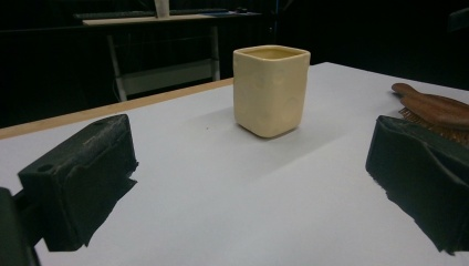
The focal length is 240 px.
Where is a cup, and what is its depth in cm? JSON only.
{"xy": [271, 67], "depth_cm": 28.0}
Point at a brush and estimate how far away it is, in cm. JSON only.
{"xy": [437, 112], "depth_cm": 30.2}
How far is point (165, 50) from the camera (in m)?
1.975
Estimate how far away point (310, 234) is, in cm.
20.2
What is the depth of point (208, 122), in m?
0.385
